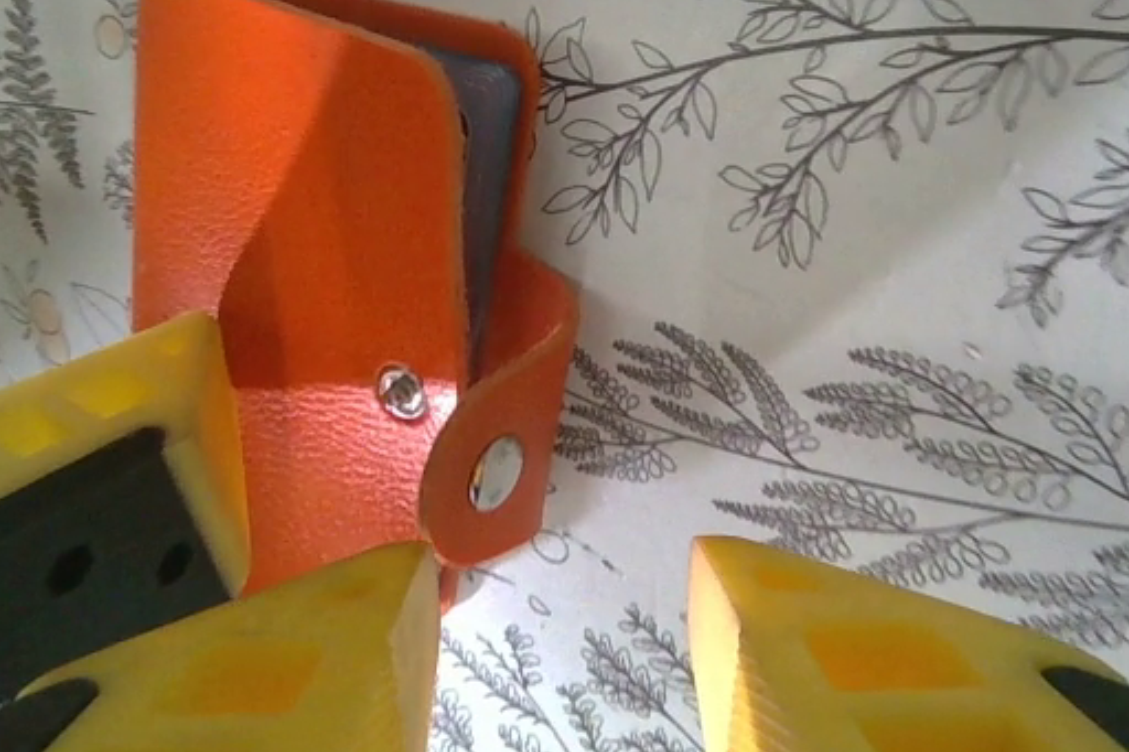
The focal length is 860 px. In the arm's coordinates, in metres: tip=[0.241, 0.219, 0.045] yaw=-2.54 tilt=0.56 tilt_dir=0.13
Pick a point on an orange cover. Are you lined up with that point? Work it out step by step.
Orange cover: pixel (298, 137)
Where the gripper would land: (674, 465)
Offset right in the image ≈ -0.045 m
Offset up in the image ≈ 0.047 m
Image right, in the arm's axes = (cos(yaw), sin(yaw)) = (cos(-2.54), sin(-2.54)) = (-0.824, -0.566)
Image up, in the arm's axes = (-sin(yaw), cos(yaw)) = (0.566, -0.824)
Move = offset right * image right + offset up * image up = -0.045 * (-0.824, -0.566) + 0.047 * (0.566, -0.824) = (0.064, -0.013) m
Goal = tip + move = (0.241, 0.219) + (0.064, -0.013) = (0.305, 0.206) m
Distance to move = sqrt(0.064^2 + (-0.013)^2) = 0.065 m
Lined up (within 0.02 m)? 0.065 >= 0.02, so no
